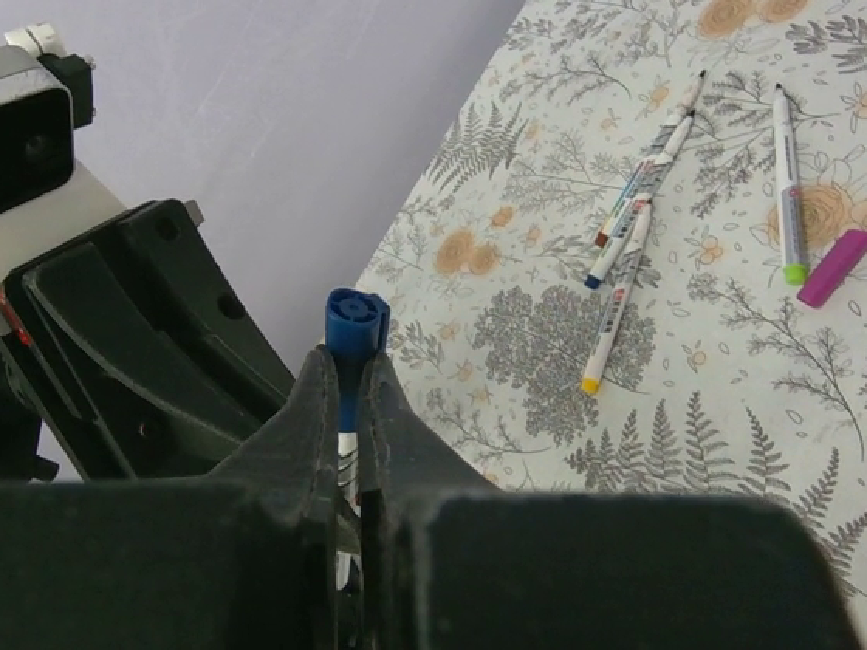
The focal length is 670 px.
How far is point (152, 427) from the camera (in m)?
0.212
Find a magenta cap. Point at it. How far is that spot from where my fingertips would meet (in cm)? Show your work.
Where the fingertips would meet: pixel (351, 367), depth ≈ 14.9 cm
Magenta cap: pixel (849, 249), depth ≈ 32.5 cm
Forward = object depth − fingertip depth = 32.5 − 14.9 = 17.6 cm
Right of the fingertips ≈ 24.2 cm
Down from the fingertips ≈ -3.7 cm
Distance = √(forward² + right² + down²) = √(17.6² + 24.2² + (-3.7)²) = 30.2 cm
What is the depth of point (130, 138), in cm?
61.3
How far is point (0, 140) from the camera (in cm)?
19.1
